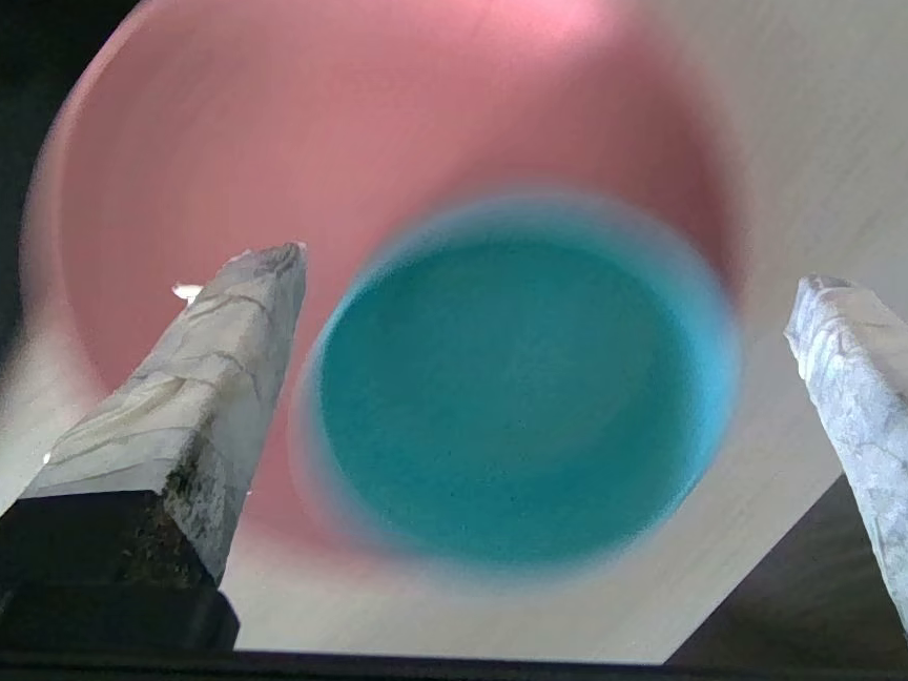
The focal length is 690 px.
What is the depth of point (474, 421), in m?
0.235
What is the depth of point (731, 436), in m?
0.260
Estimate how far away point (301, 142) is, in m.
0.203
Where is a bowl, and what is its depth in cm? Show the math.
Pixel: (517, 398)
Endpoints: (521, 200), (521, 570)
Apparent size = 570 − 200 = 370 px
Actual size ≈ 11.4 cm
Distance from the camera = focal length × actual size / apparent size = 690 × 11.4 / 370 = 21.3 cm
